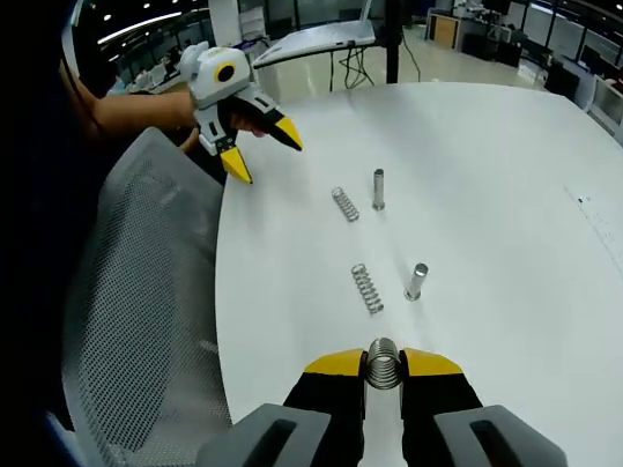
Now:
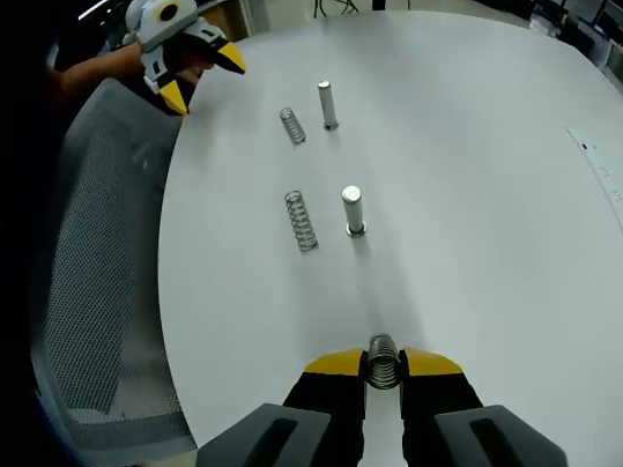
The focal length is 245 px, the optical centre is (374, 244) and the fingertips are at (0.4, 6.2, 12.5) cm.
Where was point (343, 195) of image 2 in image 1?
[415, 273]
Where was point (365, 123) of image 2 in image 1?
[403, 199]
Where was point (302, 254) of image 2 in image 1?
[370, 314]
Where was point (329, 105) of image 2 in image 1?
[380, 189]
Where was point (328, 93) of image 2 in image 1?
[380, 178]
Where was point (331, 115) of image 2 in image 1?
[380, 196]
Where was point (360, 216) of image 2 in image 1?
[418, 285]
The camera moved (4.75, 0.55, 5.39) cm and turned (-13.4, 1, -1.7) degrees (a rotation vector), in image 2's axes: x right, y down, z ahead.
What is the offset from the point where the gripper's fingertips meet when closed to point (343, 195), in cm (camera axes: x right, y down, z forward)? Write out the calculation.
Match in image 1: (415, 273)
Lens distortion: small
Corrected for the turn = (415, 273) rotated by (13.4, -1, 1.7) degrees = (411, 217)
Parallax in x = 411 - 343 = 68 px
Pixels from centre = 411 - 374 = 37 px
Depth = (focal length * move right - pixels from centre * move ahead) / parallax = (245 * 4.75 - 37 * 5.39) / 68 = (1163.75 - 199.43) / 68 = 964.32 / 68 = 14.2 cm
Right of the camera = (x - centre x) * depth / focal length = (343 - 374) * 14.2 / 245 = -1.8 cm
Down from the camera = (y - centre y) * depth / focal length = (195 - 244) * 14.2 / 245 = -2.8 cm
Offset = (right, down, depth) - fingertips = (-1.8, -2.8, 14.2) - (0.4, 6.2, 12.5) = (-2.2, -9.0, 1.7) cm
Between the fingers? no
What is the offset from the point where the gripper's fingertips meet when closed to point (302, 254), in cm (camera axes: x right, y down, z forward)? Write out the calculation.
Match in image 1: (370, 314)
Lens distortion: small
Corrected for the turn = (370, 314) rotated by (13.4, -1, 1.7) degrees = (365, 255)
Parallax in x = 365 - 302 = 63 px
Pixels from centre = 365 - 374 = -9 px
Depth = (focal length * move right - pixels from centre * move ahead) / parallax = (245 * 4.75 - (-9) * 5.39) / 63 = (1163.75 - (-48.51)) / 63 = 1212.26 / 63 = 19.2 cm
Right of the camera ~ -5.8 cm
Down from the camera ~ 0.8 cm
Offset = (right, down, depth) - fingertips = (-5.8, 0.8, 19.2) - (0.4, 6.2, 12.5) = (-6.2, -5.4, 6.7) cm
Between the fingers? no
